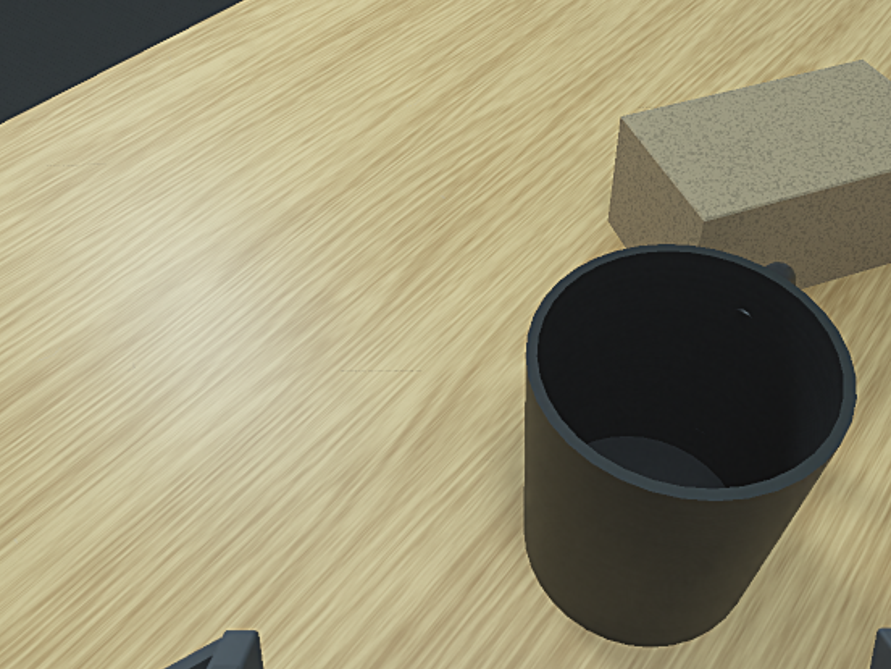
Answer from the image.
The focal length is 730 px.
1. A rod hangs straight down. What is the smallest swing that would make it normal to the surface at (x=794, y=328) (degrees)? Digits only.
90
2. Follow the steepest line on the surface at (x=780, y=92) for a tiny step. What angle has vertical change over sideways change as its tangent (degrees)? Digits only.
0
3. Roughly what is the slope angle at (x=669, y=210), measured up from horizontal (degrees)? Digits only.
90
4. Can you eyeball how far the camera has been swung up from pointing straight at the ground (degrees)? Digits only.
40
